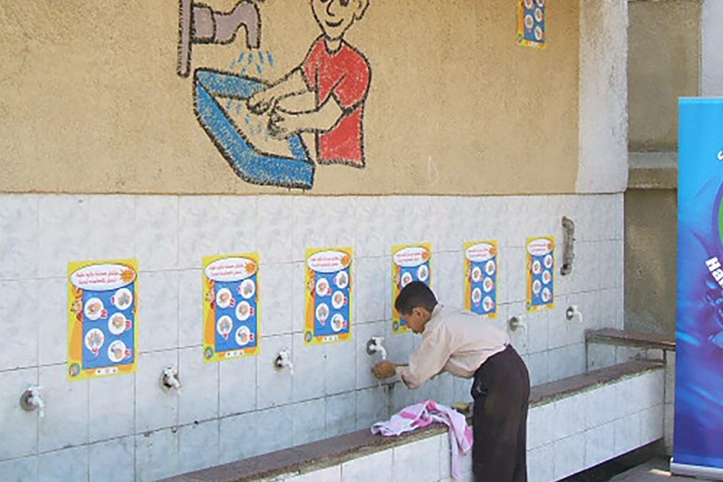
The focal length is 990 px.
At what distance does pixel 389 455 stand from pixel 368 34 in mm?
2556

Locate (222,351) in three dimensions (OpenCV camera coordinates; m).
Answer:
(-0.75, 0.59, 5.33)

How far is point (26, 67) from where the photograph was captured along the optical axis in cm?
444

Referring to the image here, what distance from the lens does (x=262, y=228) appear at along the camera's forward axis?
18.2ft

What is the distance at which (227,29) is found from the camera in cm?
527

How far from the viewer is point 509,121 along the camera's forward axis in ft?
24.4

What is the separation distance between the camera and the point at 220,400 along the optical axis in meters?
5.34

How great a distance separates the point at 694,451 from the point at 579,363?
1242 millimetres

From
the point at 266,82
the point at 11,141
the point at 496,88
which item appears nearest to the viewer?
the point at 11,141

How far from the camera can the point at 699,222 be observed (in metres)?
7.40

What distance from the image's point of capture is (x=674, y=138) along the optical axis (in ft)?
29.8

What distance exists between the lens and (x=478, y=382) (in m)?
6.05

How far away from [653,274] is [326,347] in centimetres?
439

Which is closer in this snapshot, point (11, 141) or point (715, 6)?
point (11, 141)

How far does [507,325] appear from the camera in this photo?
7461 mm

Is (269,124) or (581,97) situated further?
(581,97)

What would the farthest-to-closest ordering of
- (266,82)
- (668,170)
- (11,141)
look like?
(668,170), (266,82), (11,141)

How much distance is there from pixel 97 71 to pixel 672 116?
610 cm

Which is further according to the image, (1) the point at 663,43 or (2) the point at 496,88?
(1) the point at 663,43

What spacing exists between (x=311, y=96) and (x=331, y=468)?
2.12 m

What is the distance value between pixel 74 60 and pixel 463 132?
3127 millimetres

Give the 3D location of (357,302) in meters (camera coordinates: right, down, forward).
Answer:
(-0.03, 0.38, 6.17)

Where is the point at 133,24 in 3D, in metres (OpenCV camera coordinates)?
(-1.11, -1.05, 4.83)
